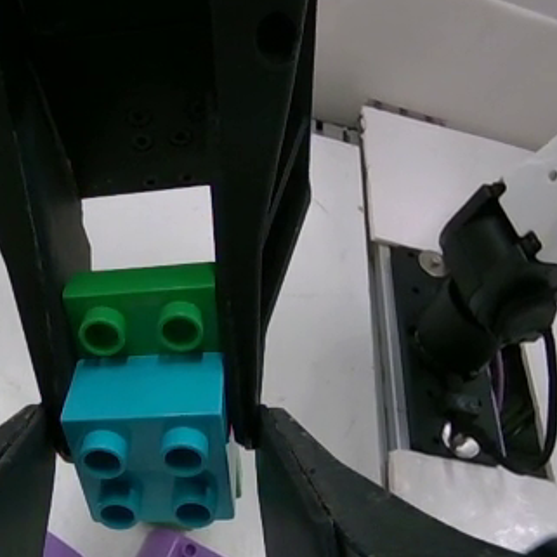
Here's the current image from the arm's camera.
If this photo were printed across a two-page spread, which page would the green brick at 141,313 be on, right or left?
Left.
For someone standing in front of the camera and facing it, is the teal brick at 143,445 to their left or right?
Right.
